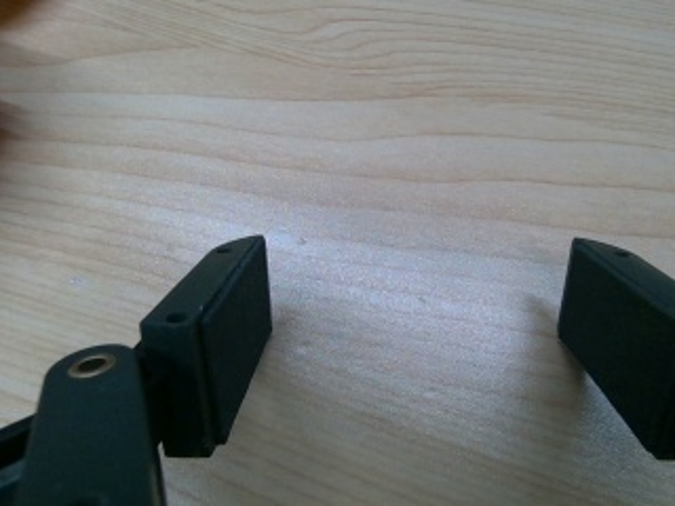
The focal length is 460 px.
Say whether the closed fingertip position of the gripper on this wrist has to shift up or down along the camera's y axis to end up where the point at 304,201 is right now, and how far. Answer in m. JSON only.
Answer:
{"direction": "up", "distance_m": 0.020}

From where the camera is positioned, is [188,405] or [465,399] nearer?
[188,405]

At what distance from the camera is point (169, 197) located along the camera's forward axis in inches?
4.95

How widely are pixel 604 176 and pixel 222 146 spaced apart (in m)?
0.106

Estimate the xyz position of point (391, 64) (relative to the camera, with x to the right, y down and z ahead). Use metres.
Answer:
(0.017, -0.060, 0.145)

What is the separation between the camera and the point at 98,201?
127 millimetres

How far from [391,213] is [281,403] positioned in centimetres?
5.3

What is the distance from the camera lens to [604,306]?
74 millimetres

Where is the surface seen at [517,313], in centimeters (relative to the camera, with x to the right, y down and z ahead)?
(4.2, 1.4, 10.2)

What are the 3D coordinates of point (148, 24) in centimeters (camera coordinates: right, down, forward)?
(-6.4, -7.8, 16.2)

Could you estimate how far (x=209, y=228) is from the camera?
0.120m

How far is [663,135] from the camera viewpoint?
0.405 feet

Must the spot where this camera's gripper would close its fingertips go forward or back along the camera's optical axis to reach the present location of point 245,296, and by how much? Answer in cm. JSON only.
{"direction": "back", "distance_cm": 3.2}

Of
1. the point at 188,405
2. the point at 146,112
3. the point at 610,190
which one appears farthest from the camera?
the point at 146,112

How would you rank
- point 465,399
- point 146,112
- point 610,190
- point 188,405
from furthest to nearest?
point 146,112 → point 610,190 → point 465,399 → point 188,405

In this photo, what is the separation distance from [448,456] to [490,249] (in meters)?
0.049

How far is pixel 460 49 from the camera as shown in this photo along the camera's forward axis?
146 mm

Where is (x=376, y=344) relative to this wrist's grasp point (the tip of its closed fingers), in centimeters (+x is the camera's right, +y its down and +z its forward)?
(-1.0, 1.4, -0.9)

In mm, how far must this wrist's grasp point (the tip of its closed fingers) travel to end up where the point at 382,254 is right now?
10

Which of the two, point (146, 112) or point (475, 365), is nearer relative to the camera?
point (475, 365)

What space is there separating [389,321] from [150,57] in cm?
11.8

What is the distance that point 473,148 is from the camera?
0.413 feet

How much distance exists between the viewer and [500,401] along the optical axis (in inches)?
3.67

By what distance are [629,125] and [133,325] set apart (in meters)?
0.143

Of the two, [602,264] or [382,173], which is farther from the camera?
[382,173]

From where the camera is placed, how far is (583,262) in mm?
80

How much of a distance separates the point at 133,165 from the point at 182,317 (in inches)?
3.29
